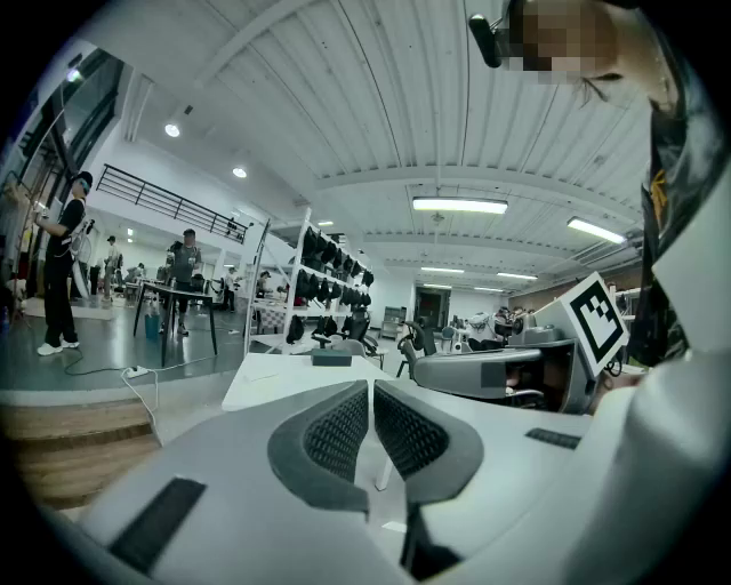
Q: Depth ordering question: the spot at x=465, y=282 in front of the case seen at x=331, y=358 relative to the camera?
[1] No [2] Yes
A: [1]
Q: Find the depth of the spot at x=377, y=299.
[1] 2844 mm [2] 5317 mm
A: [2]
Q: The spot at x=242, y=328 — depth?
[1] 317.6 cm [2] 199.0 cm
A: [1]
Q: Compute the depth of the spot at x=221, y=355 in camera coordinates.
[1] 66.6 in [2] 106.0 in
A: [1]
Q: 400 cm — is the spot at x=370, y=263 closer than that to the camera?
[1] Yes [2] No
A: [2]
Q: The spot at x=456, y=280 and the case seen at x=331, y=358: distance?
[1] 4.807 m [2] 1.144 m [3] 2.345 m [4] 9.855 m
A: [1]
